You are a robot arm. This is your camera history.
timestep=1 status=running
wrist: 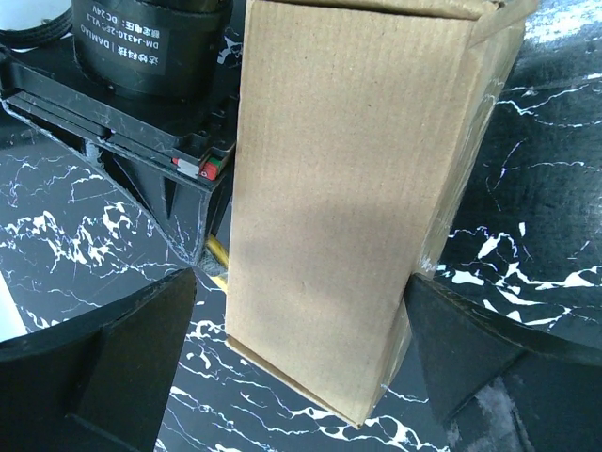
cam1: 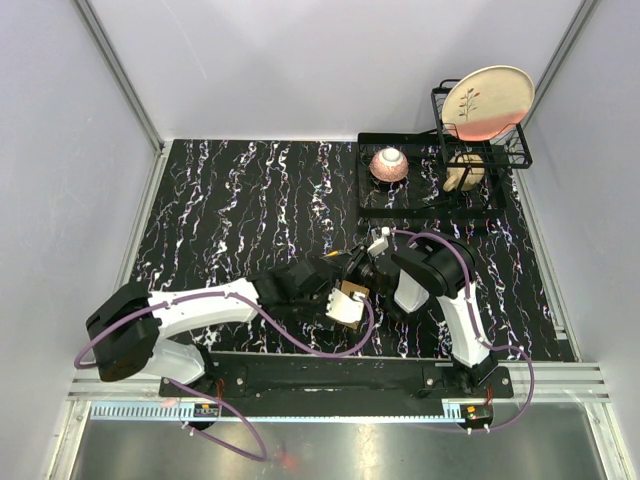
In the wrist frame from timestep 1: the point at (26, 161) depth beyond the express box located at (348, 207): 232 millimetres.
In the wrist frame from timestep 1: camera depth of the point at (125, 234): 323 millimetres.
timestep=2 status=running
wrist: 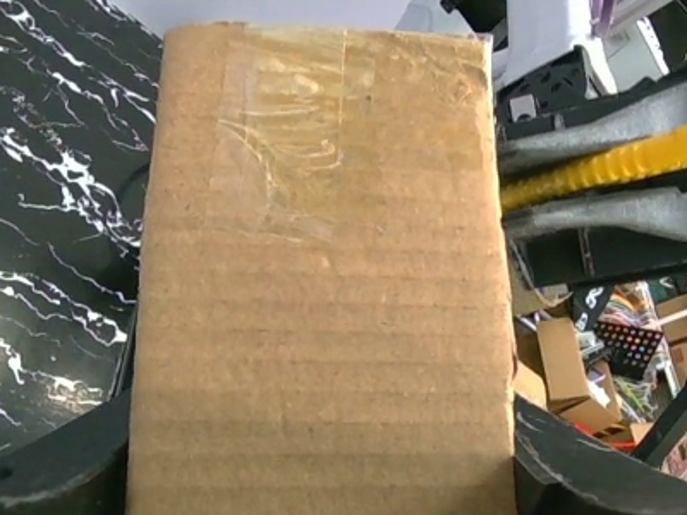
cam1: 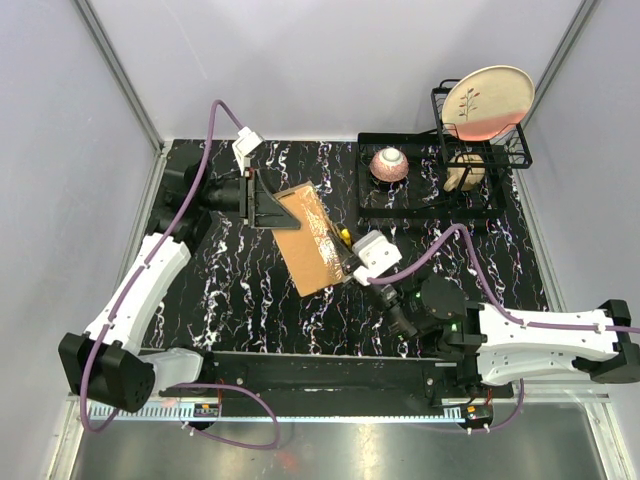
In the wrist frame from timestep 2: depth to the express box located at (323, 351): 87 millimetres.
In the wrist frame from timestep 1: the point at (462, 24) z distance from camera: 98 millimetres.
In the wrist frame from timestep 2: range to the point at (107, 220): 602 millimetres.
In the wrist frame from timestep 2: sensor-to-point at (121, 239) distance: 605 millimetres.
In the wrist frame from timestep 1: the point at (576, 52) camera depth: 133 millimetres.
